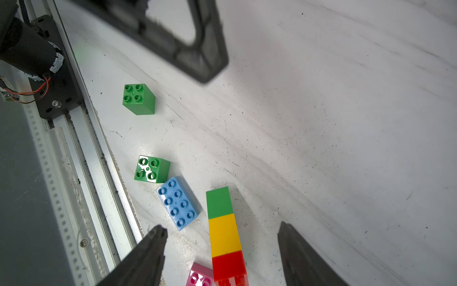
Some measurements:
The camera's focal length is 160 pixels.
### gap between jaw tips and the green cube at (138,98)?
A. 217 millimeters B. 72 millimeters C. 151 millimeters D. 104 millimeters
A

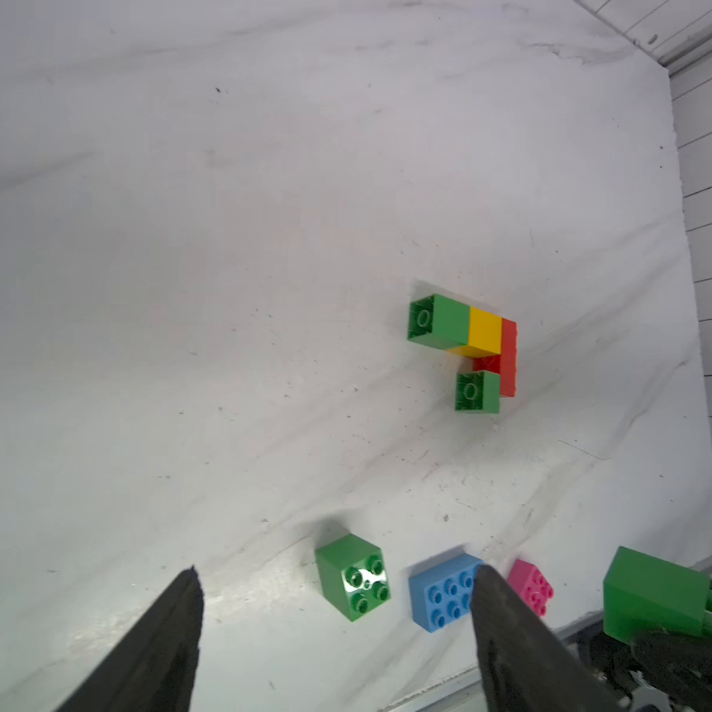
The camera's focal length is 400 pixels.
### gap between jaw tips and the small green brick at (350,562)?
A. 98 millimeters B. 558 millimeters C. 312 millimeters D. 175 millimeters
D

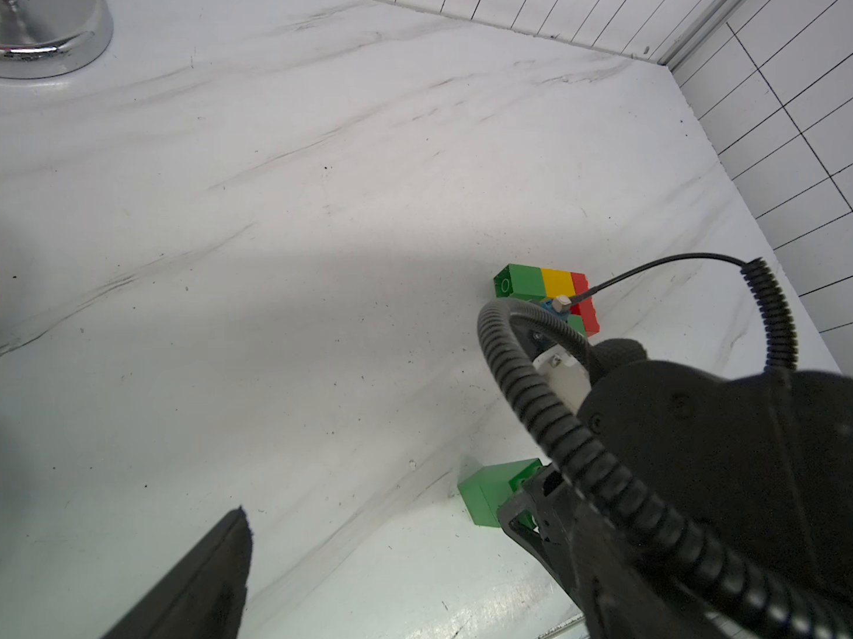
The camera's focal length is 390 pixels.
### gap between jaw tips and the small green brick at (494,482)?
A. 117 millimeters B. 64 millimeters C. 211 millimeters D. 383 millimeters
C

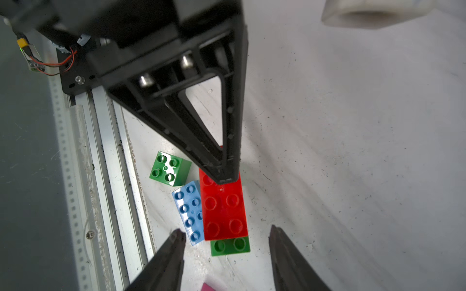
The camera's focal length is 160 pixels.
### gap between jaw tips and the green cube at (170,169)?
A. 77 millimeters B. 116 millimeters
B

